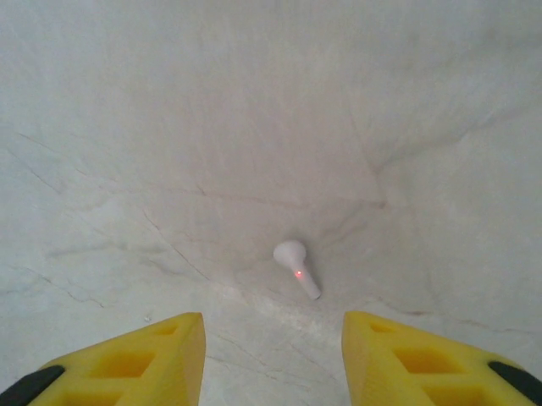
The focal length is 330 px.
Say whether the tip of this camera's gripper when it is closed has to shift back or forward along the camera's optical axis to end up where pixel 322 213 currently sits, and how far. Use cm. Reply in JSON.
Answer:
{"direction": "forward", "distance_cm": 7.6}

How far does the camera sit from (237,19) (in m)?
0.171

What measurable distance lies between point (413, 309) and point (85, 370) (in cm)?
14.4

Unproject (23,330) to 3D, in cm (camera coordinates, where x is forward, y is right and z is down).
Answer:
(25.9, -19.1, 9.9)

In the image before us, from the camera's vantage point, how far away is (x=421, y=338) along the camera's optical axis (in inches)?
2.83

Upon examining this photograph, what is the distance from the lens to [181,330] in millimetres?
79

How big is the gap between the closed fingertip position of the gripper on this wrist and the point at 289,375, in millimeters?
111

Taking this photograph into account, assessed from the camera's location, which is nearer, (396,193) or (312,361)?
(396,193)

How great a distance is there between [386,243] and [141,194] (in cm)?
14.5

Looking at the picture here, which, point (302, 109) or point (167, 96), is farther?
point (167, 96)

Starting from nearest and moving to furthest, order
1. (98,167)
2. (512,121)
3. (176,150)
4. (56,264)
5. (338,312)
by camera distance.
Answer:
(512,121) < (338,312) < (176,150) < (98,167) < (56,264)

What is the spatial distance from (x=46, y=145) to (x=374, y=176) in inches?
8.54

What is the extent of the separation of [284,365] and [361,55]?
166mm

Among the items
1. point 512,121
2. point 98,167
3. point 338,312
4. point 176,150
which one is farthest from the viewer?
point 98,167

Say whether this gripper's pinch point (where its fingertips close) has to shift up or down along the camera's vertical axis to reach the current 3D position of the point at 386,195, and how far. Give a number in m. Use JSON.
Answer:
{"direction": "up", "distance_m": 0.039}

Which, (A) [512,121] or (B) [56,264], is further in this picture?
(B) [56,264]

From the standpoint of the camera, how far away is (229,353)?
19.7 centimetres

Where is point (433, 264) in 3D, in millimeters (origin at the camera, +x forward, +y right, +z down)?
(154, 77, 28)

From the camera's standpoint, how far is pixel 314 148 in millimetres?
166

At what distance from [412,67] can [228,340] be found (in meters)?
0.174

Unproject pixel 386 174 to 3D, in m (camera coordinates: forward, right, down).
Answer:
(0.156, 0.056, -0.014)

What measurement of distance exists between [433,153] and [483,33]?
52 mm

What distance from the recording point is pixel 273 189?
0.576ft

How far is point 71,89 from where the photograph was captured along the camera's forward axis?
8.44 inches

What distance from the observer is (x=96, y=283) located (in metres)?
0.226

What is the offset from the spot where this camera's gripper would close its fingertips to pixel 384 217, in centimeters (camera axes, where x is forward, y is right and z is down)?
(6.6, 5.4, -2.9)

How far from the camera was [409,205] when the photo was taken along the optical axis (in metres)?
0.154
